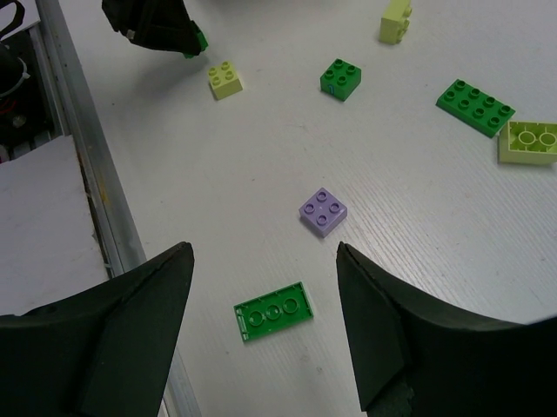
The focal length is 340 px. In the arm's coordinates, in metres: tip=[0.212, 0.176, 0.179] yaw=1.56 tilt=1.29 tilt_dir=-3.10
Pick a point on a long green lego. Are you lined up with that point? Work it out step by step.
Long green lego: at (281, 308)
Spot straight below the gripper: (302, 303)
Offset right in the picture: about -0.018 m
Offset up in the picture: about -0.003 m
Picture right, in the arm's axes = (cos(yaw), sin(yaw)) = (cos(1.56), sin(1.56)) = (0.011, 1.000)
Picture up, in the arm's axes = (-sin(yaw), cos(yaw)) = (-1.000, 0.011)
Move = offset right * picture right + offset up * picture up = -0.018 * (0.011, 1.000) + (-0.003) * (-1.000, 0.011) = (0.003, -0.018) m
Goal = tip + move = (0.212, 0.176) + (0.003, -0.018) = (0.215, 0.158) m
Length of the move = sqrt(0.003^2 + (-0.018)^2) = 0.018 m
Lined up (within 0.02 m)? 0.018 < 0.02, so yes
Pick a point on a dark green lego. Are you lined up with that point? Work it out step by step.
Dark green lego: at (463, 100)
Spot straight below the gripper: (302, 303)
Offset right in the picture: about 0.163 m
Offset up in the picture: about 0.190 m
Picture right, in the arm's axes = (cos(yaw), sin(yaw)) = (cos(1.56), sin(1.56)) = (0.011, 1.000)
Picture up, in the arm's axes = (-sin(yaw), cos(yaw)) = (-1.000, 0.011)
Move = offset right * picture right + offset up * picture up = 0.163 * (0.011, 1.000) + 0.190 * (-1.000, 0.011) = (-0.188, 0.165) m
Goal = tip + move = (0.212, 0.176) + (-0.188, 0.165) = (0.024, 0.341) m
Length of the move = sqrt((-0.188)^2 + 0.165^2) = 0.250 m
Lined up (within 0.02 m)? 0.250 >= 0.02, so no
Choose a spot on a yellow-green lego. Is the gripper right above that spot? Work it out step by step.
Yellow-green lego: at (526, 142)
Spot straight below the gripper: (302, 303)
Offset right in the picture: about 0.208 m
Offset up in the picture: about 0.137 m
Picture right, in the arm's axes = (cos(yaw), sin(yaw)) = (cos(1.56), sin(1.56)) = (0.011, 1.000)
Picture up, in the arm's axes = (-sin(yaw), cos(yaw)) = (-1.000, 0.011)
Move = offset right * picture right + offset up * picture up = 0.208 * (0.011, 1.000) + 0.137 * (-1.000, 0.011) = (-0.135, 0.210) m
Goal = tip + move = (0.212, 0.176) + (-0.135, 0.210) = (0.077, 0.386) m
Length of the move = sqrt((-0.135)^2 + 0.210^2) = 0.250 m
Lined up (within 0.02 m)? 0.250 >= 0.02, so no
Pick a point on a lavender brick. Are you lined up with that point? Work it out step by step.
Lavender brick: at (322, 212)
Spot straight below the gripper: (302, 303)
Offset right in the picture: about 0.021 m
Offset up in the picture: about 0.079 m
Picture right, in the arm's axes = (cos(yaw), sin(yaw)) = (cos(1.56), sin(1.56)) = (0.011, 1.000)
Picture up, in the arm's axes = (-sin(yaw), cos(yaw)) = (-1.000, 0.011)
Move = offset right * picture right + offset up * picture up = 0.021 * (0.011, 1.000) + 0.079 * (-1.000, 0.011) = (-0.079, 0.022) m
Goal = tip + move = (0.212, 0.176) + (-0.079, 0.022) = (0.133, 0.198) m
Length of the move = sqrt((-0.079)^2 + 0.022^2) = 0.082 m
Lined up (within 0.02 m)? 0.082 >= 0.02, so no
